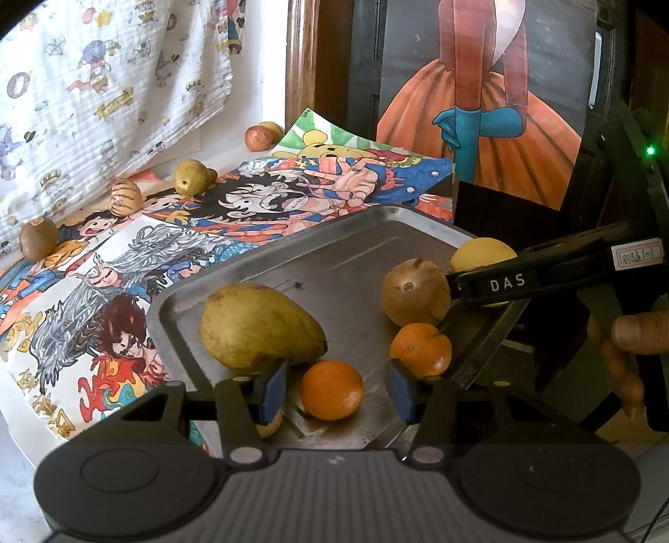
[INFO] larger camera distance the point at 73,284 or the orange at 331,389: the point at 73,284
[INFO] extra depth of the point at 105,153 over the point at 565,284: 204 mm
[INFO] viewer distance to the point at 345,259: 291 mm
